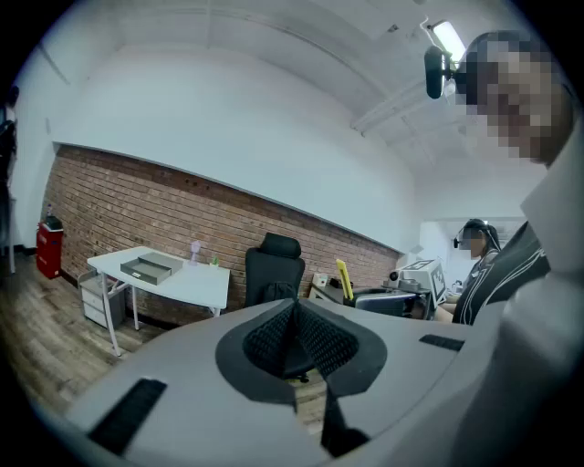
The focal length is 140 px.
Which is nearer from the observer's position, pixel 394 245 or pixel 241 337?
pixel 241 337

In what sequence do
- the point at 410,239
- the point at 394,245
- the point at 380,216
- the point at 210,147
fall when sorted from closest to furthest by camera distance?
the point at 210,147, the point at 380,216, the point at 394,245, the point at 410,239

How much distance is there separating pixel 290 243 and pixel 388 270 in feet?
6.509

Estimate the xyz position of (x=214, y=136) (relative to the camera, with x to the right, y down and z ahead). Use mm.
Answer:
(-620, -772, 880)

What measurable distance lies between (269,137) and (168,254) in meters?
1.314

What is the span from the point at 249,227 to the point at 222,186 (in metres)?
0.423

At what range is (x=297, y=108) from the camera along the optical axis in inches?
45.07

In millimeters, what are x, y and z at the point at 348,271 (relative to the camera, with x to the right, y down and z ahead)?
(704, 492, 1647)

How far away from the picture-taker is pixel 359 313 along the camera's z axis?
0.251 ft

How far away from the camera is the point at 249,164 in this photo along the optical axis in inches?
39.78

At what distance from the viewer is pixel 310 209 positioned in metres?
1.243

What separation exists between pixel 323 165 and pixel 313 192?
1.072ft

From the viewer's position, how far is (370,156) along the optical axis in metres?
1.577

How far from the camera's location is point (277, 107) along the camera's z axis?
1.067 metres

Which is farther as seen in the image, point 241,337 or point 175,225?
point 175,225

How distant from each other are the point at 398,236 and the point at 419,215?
3.664ft

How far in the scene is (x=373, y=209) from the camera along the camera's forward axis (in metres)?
1.595

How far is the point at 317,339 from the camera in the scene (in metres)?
0.078

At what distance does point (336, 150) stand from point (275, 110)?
754 mm

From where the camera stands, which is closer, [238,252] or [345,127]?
[238,252]

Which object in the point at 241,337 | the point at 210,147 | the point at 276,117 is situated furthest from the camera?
the point at 276,117

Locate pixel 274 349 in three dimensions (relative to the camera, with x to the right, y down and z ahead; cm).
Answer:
(-1.2, 7.7, 7.4)

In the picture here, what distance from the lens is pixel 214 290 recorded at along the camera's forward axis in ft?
2.190
